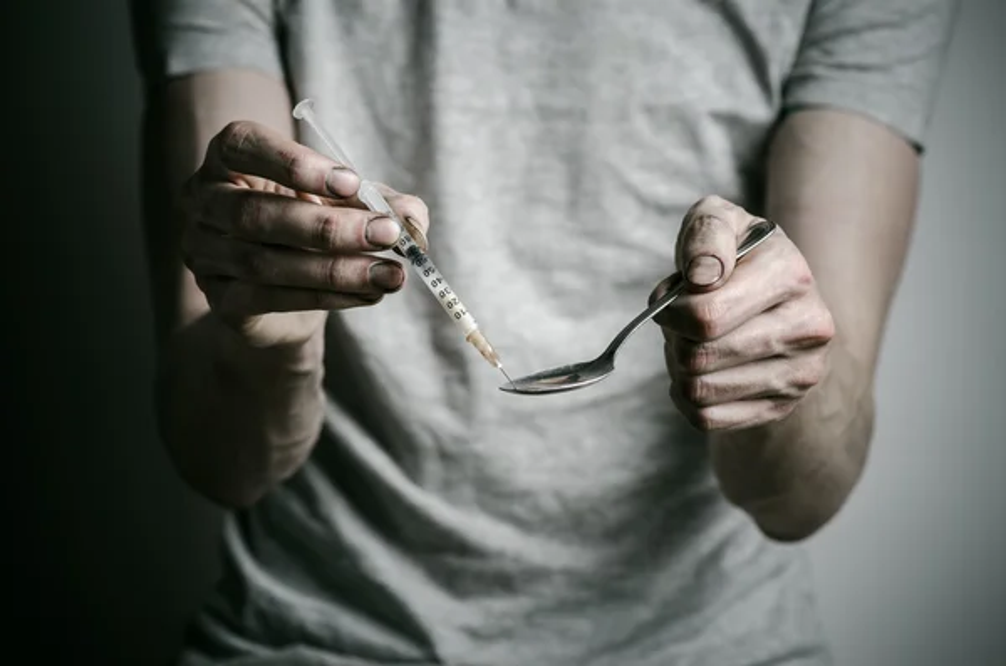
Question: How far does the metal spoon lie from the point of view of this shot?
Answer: Approx. 65.8 centimeters

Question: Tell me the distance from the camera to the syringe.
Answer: Approx. 67.8 centimeters

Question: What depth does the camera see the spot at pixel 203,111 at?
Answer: Approx. 80.3 centimeters

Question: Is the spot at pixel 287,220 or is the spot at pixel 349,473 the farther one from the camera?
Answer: The spot at pixel 349,473

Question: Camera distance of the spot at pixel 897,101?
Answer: Approx. 83.0 centimeters

